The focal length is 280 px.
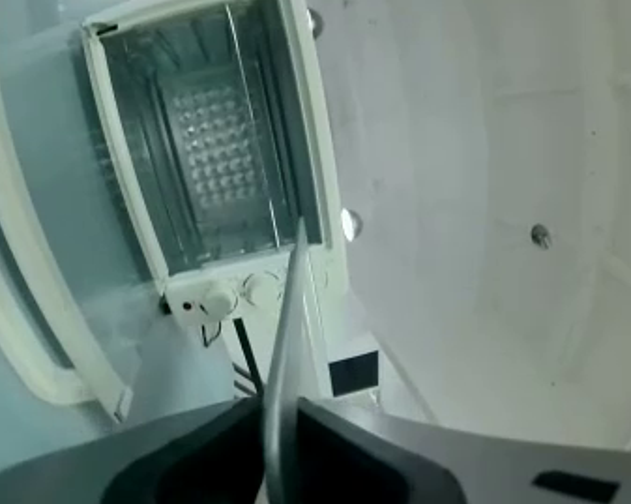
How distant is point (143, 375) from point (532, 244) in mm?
3386

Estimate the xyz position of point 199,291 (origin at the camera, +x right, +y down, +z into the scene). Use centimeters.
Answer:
(-14.9, 5.1, 34.2)

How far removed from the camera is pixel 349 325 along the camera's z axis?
165.77 inches

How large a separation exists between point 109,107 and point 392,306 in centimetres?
418.0

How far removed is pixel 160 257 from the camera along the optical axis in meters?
0.323

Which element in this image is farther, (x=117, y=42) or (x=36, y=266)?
(x=117, y=42)

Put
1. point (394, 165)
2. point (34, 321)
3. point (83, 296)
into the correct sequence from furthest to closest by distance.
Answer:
point (394, 165), point (83, 296), point (34, 321)

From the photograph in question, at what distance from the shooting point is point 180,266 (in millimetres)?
346

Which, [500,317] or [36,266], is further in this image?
[500,317]

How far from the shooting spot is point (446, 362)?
9.857 feet

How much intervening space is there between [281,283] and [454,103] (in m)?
3.630

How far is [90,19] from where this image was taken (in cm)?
19.8

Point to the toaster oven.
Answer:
[208,148]

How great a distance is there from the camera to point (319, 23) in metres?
3.206

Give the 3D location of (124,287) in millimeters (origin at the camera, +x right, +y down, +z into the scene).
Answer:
(-213, 40, 271)

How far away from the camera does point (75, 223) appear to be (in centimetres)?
20.1

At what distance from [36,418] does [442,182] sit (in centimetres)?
408.4

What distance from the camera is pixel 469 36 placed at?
98.09 inches
